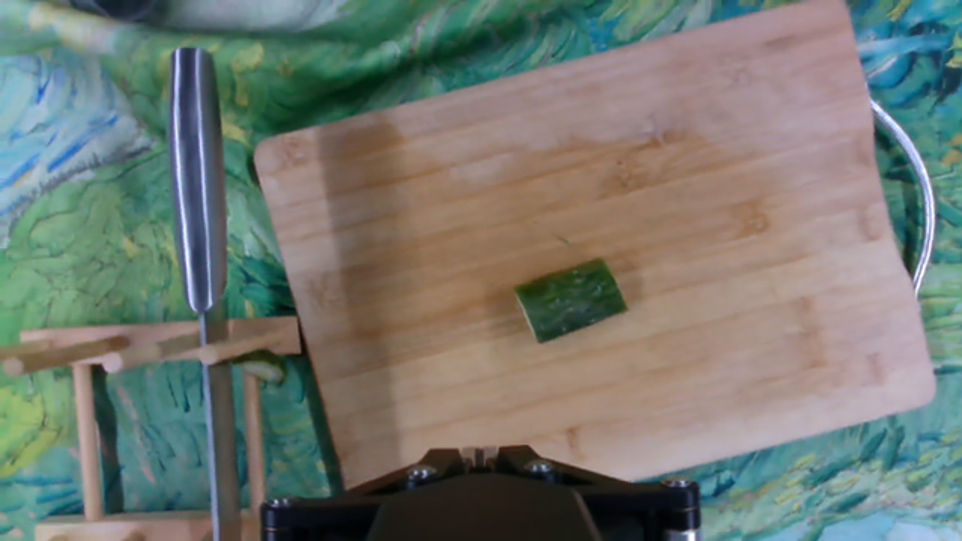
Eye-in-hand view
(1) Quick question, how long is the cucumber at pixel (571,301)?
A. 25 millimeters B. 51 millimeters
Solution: B
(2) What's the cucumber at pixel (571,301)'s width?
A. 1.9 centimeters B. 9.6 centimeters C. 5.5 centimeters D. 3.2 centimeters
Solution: D
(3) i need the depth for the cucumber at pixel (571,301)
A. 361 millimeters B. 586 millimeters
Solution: A
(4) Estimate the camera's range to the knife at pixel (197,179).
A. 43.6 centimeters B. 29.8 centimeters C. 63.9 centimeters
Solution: B
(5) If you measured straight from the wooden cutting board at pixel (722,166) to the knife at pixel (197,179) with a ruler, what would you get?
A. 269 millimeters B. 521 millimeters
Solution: A
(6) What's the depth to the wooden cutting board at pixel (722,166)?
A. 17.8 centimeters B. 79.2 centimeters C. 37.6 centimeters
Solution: C
